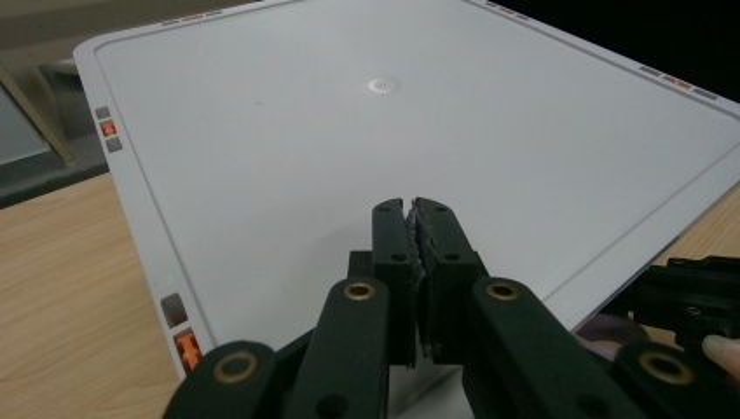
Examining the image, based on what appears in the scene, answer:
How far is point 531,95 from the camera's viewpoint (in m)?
0.177

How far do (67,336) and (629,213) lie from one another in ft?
1.130

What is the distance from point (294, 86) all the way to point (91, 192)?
30.2 cm

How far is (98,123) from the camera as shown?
0.497 feet

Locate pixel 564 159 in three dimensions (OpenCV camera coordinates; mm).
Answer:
(76, -19, 146)

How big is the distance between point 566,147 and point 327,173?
0.096 meters

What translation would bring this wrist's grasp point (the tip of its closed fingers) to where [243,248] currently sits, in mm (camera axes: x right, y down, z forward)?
(-49, 5, 2)

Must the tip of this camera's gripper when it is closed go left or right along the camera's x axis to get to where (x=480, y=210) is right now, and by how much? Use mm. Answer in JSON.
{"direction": "right", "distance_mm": 24}

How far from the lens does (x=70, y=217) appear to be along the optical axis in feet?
1.125

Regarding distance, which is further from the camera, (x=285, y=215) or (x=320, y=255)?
(x=285, y=215)

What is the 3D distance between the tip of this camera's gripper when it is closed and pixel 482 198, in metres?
0.030

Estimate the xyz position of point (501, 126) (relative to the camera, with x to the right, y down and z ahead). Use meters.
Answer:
(0.057, -0.035, 0.160)

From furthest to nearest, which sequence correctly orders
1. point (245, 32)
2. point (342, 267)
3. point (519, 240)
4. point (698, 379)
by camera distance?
point (245, 32) > point (519, 240) > point (342, 267) > point (698, 379)

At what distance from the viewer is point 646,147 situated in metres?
0.151

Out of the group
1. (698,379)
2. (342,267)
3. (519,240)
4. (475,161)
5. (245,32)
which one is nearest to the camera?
(698,379)

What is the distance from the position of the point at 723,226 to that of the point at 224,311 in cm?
44.5

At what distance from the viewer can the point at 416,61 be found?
0.654ft

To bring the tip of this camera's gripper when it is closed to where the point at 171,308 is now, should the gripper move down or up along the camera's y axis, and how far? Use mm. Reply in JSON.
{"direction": "down", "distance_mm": 20}

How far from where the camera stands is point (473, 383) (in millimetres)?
72

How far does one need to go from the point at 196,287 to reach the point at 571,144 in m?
0.147

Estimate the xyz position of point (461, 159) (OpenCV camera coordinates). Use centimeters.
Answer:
(3.6, -1.9, 14.6)

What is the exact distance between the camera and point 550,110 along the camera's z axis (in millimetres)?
168

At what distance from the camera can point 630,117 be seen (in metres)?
0.165

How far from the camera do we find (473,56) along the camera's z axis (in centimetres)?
20.3

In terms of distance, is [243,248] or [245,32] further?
[245,32]

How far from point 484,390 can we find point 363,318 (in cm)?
2.7

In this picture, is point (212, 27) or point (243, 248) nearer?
point (243, 248)
